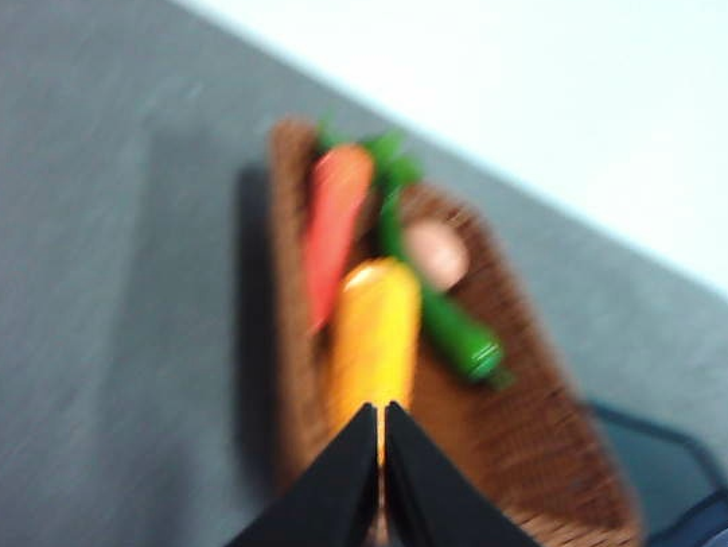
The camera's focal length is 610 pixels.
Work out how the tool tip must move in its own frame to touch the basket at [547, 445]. 9.4 centimetres right, 14.6 centimetres down and 19.0 centimetres forward
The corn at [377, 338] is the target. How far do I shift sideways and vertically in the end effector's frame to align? 0.3 centimetres left and 6.8 centimetres down
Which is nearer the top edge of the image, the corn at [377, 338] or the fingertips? the corn at [377, 338]
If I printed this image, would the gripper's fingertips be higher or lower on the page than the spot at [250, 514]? higher
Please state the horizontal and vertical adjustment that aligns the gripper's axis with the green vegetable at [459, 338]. 4.9 centimetres right and 10.7 centimetres down
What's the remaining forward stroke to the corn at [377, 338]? 17.0 centimetres
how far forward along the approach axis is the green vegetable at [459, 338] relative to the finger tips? 24.8 centimetres
